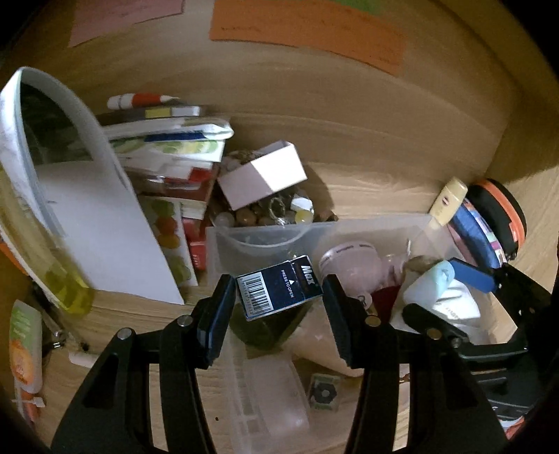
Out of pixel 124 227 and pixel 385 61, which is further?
pixel 385 61

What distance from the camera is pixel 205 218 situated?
0.593 ft

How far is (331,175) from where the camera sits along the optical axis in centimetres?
27.3

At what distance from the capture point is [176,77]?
15.6 cm

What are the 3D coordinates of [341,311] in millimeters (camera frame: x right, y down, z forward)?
(25, 35, 84)

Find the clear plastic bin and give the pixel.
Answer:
(366,227)

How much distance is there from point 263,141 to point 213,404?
26.3cm

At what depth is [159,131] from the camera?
124mm

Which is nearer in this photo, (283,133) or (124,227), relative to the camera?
(124,227)

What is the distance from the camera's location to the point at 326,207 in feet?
1.003

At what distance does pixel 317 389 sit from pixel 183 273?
0.518 ft

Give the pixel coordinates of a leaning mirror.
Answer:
(62, 139)

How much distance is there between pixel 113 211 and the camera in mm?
101

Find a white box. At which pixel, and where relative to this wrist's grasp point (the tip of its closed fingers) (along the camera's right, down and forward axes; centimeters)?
(262, 171), offset (-1.5, -8.2, 4.5)

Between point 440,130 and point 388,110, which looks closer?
point 388,110

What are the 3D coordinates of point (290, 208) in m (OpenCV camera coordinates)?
(0.010, -0.020, 0.218)

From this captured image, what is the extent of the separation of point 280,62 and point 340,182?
174 mm

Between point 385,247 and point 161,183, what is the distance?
237 mm

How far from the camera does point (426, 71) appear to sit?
169mm

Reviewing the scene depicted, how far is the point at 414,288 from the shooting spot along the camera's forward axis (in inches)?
5.15
